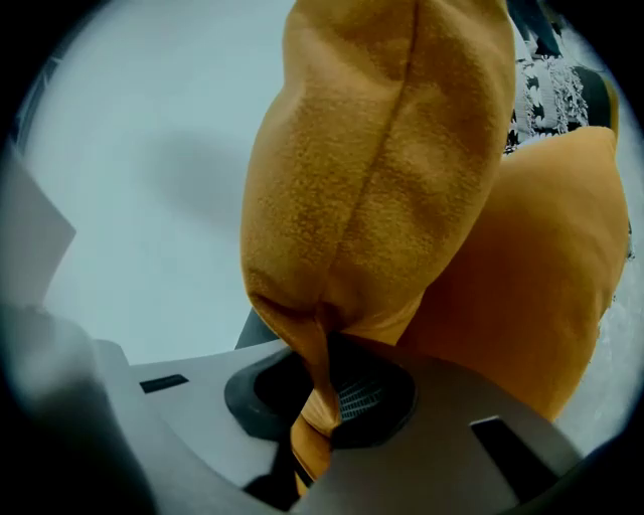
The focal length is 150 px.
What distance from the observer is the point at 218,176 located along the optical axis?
14.32 inches

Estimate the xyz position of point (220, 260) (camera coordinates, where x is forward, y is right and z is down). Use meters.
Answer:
(0.456, -0.358, 0.004)

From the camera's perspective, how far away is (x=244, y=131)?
33.5 centimetres

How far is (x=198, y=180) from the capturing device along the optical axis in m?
0.347

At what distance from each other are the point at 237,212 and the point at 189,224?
170mm

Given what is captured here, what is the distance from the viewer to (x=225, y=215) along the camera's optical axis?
41.3 centimetres

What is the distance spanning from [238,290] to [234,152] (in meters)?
0.461

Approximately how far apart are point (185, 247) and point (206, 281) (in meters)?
0.139

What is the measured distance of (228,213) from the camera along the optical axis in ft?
1.358

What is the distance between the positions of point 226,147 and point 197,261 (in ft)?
1.241

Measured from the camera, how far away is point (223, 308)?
1.703 ft

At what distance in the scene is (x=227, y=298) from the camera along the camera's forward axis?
510mm

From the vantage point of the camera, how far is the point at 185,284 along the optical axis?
0.442 meters

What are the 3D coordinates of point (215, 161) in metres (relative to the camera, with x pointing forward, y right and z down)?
(0.344, -0.326, -0.288)

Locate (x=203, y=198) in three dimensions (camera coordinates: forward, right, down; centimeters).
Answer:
(37.2, -37.4, -18.4)

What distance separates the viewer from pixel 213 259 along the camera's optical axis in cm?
44.8
